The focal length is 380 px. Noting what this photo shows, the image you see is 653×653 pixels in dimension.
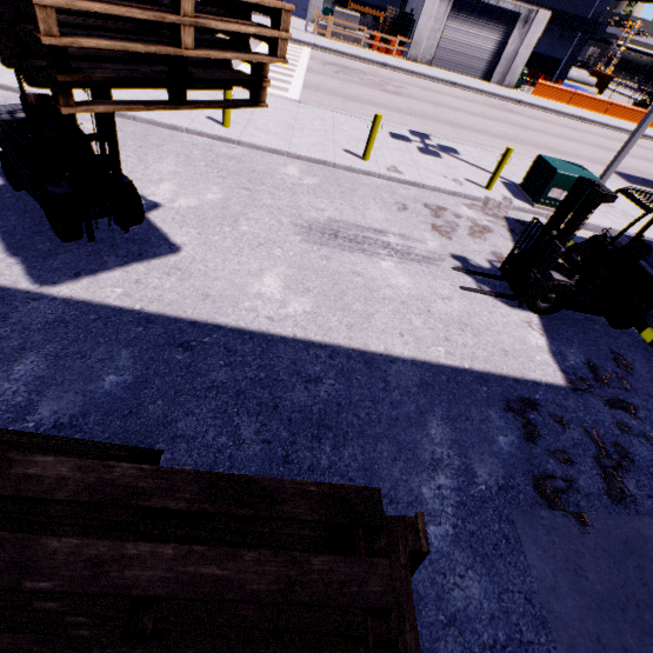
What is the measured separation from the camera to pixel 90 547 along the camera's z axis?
55.0 inches

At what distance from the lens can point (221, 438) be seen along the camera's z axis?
3.88 meters

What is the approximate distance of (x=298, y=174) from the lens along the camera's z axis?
9.20m

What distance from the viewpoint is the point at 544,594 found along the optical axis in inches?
141

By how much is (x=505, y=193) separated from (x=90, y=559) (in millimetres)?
12671

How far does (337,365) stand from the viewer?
5.01 m

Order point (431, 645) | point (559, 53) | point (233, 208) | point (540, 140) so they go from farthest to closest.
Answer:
point (559, 53), point (540, 140), point (233, 208), point (431, 645)

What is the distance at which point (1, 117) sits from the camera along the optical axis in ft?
17.3

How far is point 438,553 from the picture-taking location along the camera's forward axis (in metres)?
3.62

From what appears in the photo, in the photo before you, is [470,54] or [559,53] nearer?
[470,54]

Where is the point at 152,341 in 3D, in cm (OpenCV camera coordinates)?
(-215, 19, 454)

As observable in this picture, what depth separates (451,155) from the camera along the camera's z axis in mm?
12947

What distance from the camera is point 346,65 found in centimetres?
2311

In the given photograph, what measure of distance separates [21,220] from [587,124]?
34.9m

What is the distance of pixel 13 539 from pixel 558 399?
6.19m

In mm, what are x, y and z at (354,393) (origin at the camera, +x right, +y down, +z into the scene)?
(344, 842, 4742)

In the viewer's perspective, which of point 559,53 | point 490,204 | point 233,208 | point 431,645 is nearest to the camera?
point 431,645

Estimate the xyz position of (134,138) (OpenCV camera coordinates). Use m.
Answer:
(-4.47, -4.37, 8.53)

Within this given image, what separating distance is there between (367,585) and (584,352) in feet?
21.7

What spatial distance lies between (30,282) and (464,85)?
3032 centimetres

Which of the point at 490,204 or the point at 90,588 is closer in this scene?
the point at 90,588

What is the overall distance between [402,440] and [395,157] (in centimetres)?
964

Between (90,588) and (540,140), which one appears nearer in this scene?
(90,588)
